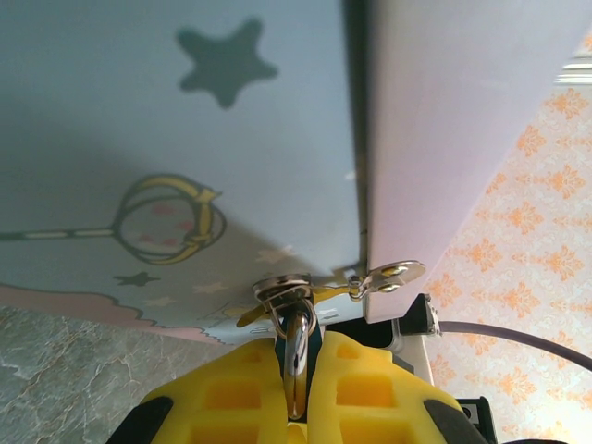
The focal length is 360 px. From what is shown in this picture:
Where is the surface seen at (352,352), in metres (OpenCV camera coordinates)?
(0.014, 0.029, 0.081)

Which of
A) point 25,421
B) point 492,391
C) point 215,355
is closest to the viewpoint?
point 25,421

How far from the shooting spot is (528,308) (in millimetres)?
613

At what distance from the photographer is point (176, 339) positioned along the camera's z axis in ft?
0.646

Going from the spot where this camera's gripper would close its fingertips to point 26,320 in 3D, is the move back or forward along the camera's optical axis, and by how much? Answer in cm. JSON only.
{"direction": "forward", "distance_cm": 1.7}

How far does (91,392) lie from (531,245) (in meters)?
0.694

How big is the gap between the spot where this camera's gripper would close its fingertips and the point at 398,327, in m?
0.131

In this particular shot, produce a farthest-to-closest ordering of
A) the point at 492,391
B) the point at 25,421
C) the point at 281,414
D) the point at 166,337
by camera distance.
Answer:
the point at 492,391 → the point at 166,337 → the point at 25,421 → the point at 281,414

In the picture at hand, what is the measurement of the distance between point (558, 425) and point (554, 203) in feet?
1.192

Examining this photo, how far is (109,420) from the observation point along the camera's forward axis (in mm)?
152

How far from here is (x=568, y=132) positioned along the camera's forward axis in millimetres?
637

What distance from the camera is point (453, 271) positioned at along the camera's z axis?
0.649m

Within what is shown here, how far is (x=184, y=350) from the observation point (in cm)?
20.7

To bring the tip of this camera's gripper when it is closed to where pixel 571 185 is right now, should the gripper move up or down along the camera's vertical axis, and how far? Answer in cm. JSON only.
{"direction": "up", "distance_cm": 10.0}

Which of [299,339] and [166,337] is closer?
[299,339]

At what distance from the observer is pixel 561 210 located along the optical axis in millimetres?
622

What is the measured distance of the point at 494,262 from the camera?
63.6 centimetres

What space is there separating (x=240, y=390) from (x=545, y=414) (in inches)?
28.43

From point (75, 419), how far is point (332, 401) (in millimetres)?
120

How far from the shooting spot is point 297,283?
0.074 m

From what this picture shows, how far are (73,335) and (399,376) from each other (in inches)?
4.54

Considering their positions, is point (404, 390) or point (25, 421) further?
point (25, 421)

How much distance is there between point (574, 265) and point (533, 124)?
25.7 centimetres

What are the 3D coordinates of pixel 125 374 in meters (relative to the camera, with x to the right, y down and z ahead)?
(-0.073, 0.067, 0.159)

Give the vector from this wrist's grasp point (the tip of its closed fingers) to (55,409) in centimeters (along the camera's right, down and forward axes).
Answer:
(-8.3, 3.0, 3.1)

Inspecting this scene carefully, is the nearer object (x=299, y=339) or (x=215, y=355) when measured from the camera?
(x=299, y=339)

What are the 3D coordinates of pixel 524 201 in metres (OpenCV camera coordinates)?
(0.412, -0.038, 0.639)
